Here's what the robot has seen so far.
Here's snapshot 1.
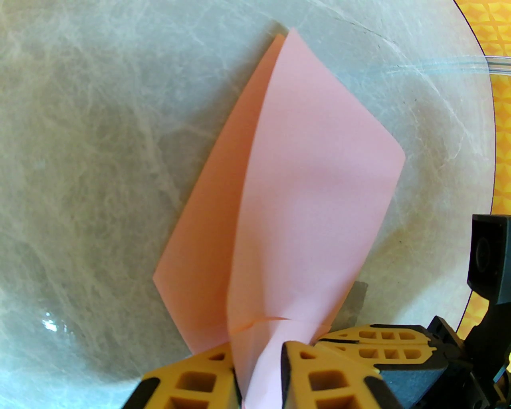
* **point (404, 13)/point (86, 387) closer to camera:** point (86, 387)
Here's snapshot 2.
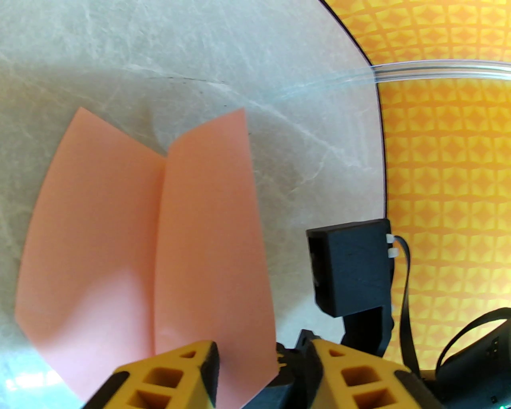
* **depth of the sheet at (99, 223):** 4.1 inches
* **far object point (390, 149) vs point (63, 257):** point (390, 149)
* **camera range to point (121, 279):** 4.5 inches
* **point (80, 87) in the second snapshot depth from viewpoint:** 3.5 inches
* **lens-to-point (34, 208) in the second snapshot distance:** 3.1 inches
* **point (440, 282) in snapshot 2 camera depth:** 19.4 inches
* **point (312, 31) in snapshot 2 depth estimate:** 10.3 inches
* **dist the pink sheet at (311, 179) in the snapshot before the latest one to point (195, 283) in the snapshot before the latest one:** 2.3 inches
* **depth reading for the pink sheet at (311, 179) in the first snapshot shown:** 4.1 inches
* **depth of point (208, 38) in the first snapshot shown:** 2.8 inches
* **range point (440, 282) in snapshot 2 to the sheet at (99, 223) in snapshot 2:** 25.7 inches
